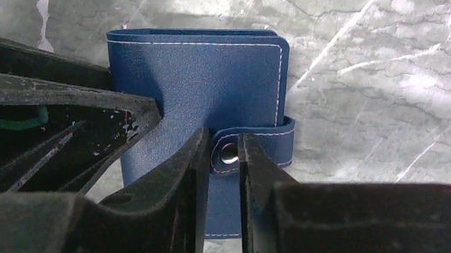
<question>My fingers vs the card holder @ (217, 81): how far apart, left to right (cm)?</question>
<answer>0.6 left</answer>
<question>How far must you still advance to be level with the card holder @ (217, 81) (cm)? Leave out the unit.</question>
<answer>1.4</answer>
